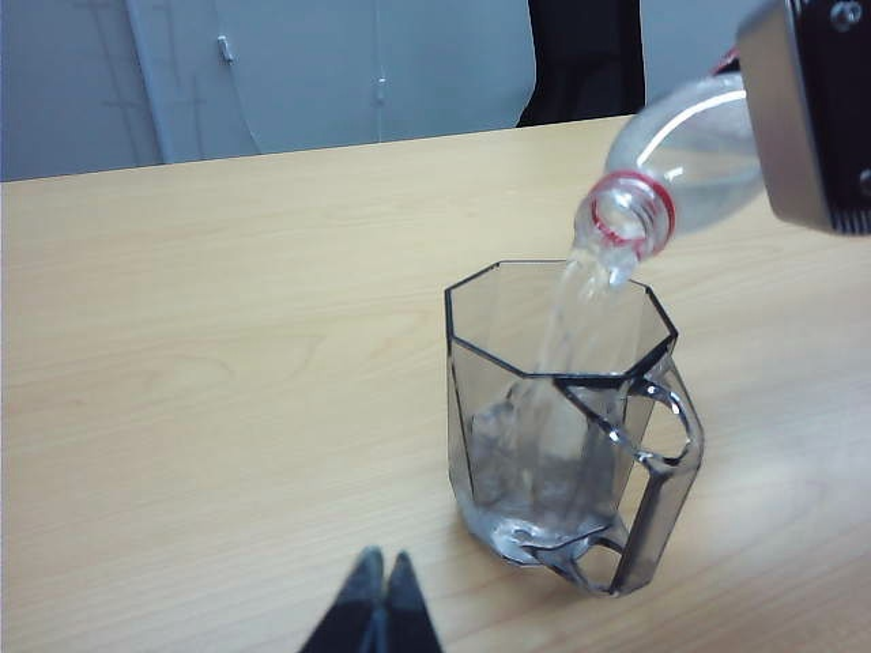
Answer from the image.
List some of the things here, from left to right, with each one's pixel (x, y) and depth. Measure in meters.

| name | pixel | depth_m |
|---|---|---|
| clear plastic mug | [554, 470] | 0.210 |
| black chair | [589, 63] | 1.439 |

